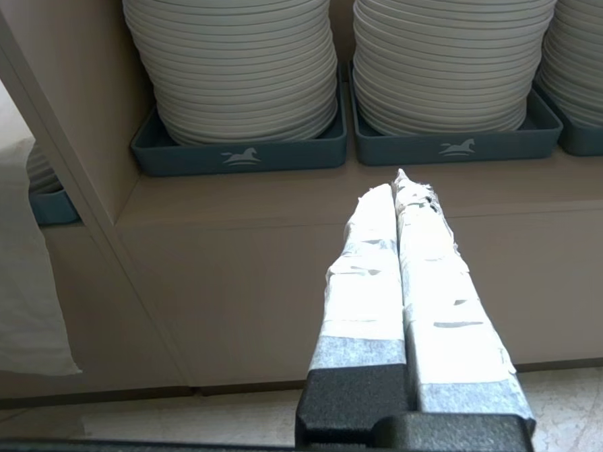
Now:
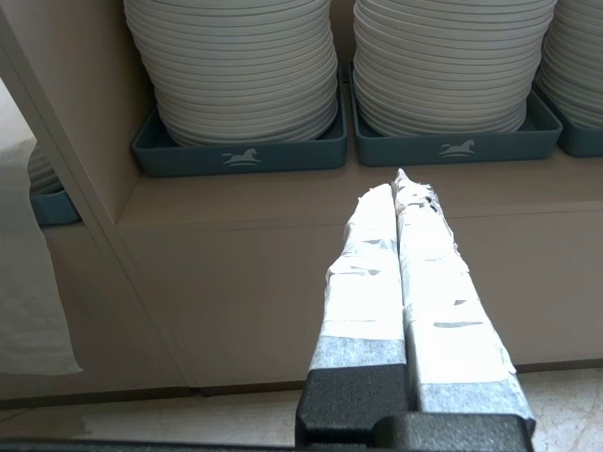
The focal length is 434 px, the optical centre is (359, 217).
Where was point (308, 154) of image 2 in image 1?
[308, 153]
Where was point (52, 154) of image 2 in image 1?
[51, 153]
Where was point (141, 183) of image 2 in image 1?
[140, 182]
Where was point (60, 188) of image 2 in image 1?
[60, 188]
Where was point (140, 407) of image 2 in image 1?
[140, 407]
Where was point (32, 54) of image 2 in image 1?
[30, 53]
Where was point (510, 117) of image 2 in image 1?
[510, 116]
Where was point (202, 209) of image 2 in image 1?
[202, 208]
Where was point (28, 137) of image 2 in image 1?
[27, 136]
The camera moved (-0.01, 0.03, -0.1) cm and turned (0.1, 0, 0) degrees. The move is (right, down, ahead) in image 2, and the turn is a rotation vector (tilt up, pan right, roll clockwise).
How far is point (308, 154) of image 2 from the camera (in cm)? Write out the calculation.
In image 1: (308, 153)
Lens distortion: small
With the camera's turn undone = (308, 153) rotated by (-0.1, 0, 0) degrees = (308, 154)
Disparity in x = 308 - 308 = 0 px, too small to triangulate
Depth by eye: about 51.6 cm
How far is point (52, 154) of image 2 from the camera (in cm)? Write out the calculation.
In image 1: (51, 153)
Lens distortion: small
With the camera's turn undone = (51, 153) rotated by (-0.1, 0, 0) degrees = (51, 154)
Disparity in x = 51 - 52 = -1 px, too small to triangulate
Depth by eye: about 40.6 cm
